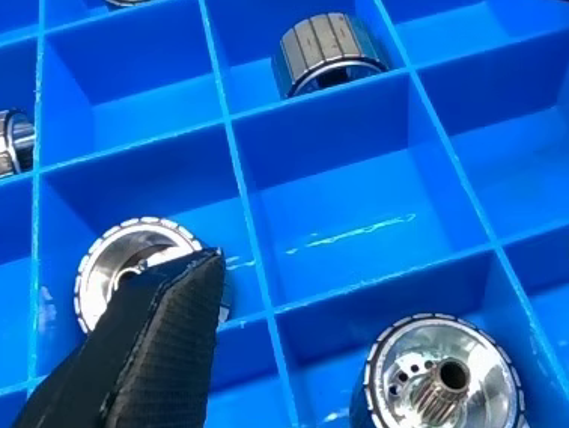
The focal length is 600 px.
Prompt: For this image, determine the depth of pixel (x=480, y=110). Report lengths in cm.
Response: 17.5 centimetres

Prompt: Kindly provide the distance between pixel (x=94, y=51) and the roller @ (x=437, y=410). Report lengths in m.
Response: 0.150 metres

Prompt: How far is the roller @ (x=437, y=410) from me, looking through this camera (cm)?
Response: 12.1 centimetres

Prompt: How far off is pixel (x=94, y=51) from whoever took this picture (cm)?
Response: 19.3 centimetres

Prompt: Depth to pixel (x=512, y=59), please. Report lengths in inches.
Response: 6.3 inches

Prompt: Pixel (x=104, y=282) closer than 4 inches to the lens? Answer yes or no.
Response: no

